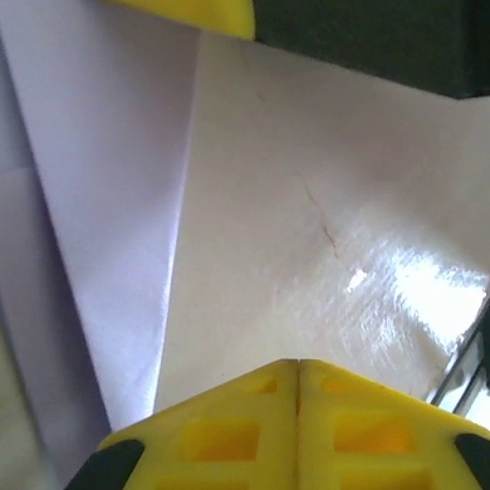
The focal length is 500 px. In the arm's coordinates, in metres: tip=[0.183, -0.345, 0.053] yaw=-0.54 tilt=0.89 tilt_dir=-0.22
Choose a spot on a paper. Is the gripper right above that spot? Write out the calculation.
Paper: at (102, 70)
Going straight down, the gripper lands at: (177, 328)
Offset right in the image ≈ -0.014 m
Offset up in the image ≈ 0.059 m
Image right, in the arm's axes = (cos(yaw), sin(yaw)) = (cos(-0.54), sin(-0.54)) = (0.858, -0.514)
Image up, in the arm's axes = (-sin(yaw), cos(yaw)) = (0.514, 0.858)
Move = offset right × image right + offset up × image up = -0.014 × (0.858, -0.514) + 0.059 × (0.514, 0.858) = (0.018, 0.058) m
Goal = tip + move = (0.183, -0.345) + (0.018, 0.058) = (0.201, -0.287) m
Length of the move = √(0.018² + 0.058²) = 0.061 m
Lined up (within 0.02 m)? 0.061 ≥ 0.02, so no
